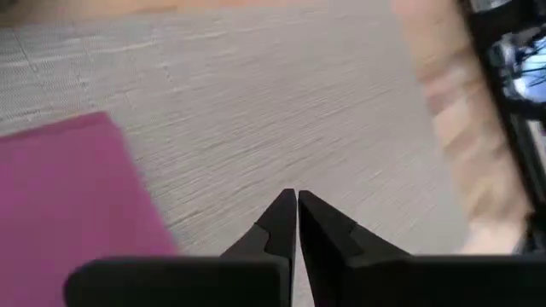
What distance separates the point at <317, 116> from the camera? (Unit: cm) Round it. ~28 cm
As seen in the photo, which lies farther from the camera: the mat seen at <257, 102> or the point at <66, 75>? the mat seen at <257, 102>
Length of the straight line joining the mat seen at <257, 102> and the point at <345, 167>? (Unit: cm) Round it. ~12 cm
